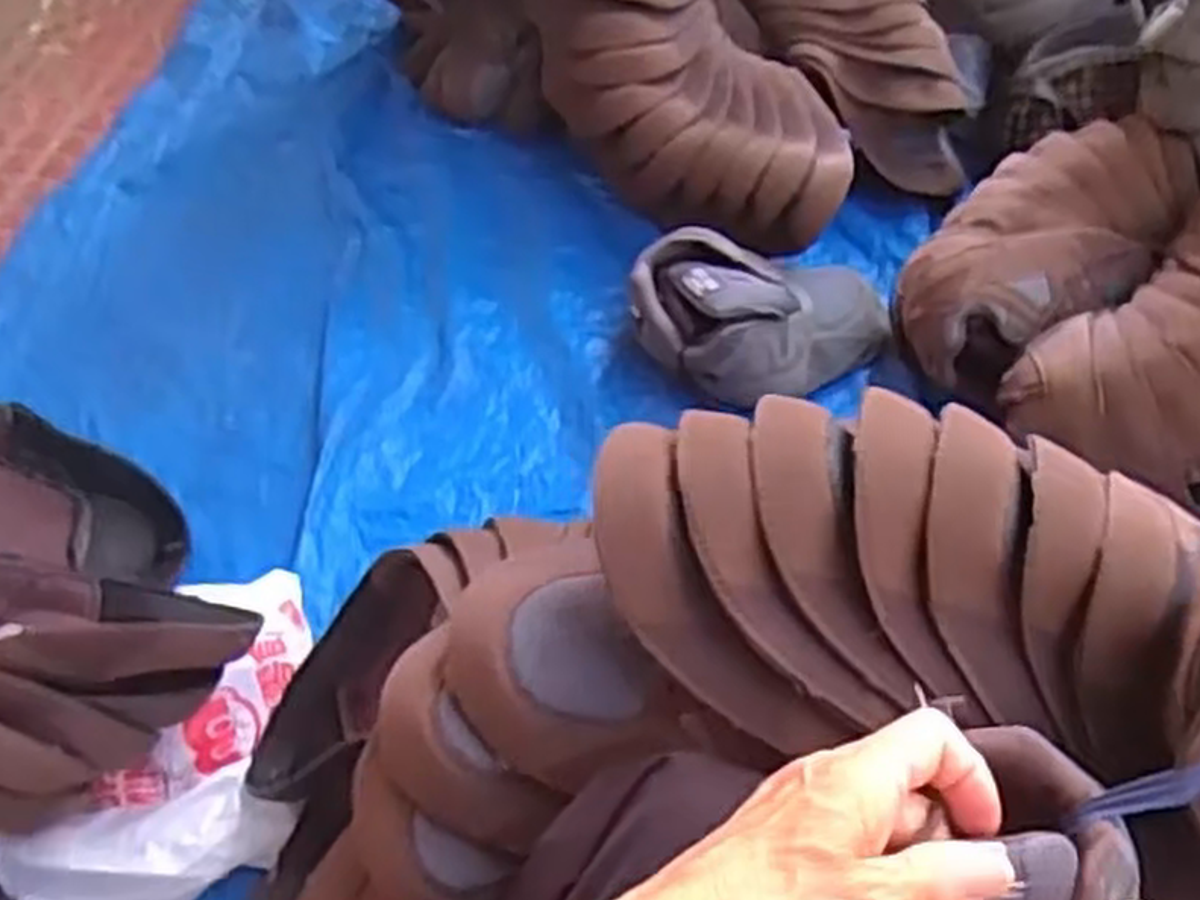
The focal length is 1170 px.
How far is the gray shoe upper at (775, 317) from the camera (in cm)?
105.6
